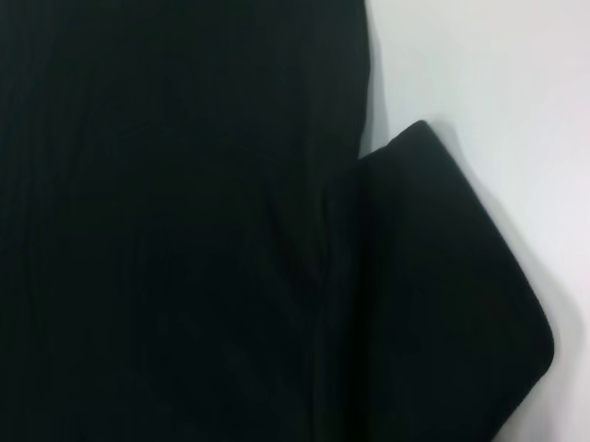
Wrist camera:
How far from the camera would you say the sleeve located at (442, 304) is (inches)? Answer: Roughly 8.6 inches.
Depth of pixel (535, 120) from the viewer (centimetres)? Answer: That's 22.4 centimetres.
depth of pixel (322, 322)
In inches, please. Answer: Depth: 9.4 inches.
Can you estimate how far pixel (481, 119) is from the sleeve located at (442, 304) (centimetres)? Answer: About 8.0 centimetres, straight-line.
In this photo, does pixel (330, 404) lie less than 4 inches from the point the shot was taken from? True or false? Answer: false
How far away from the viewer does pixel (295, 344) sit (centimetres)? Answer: I'd estimate 24.4 centimetres.
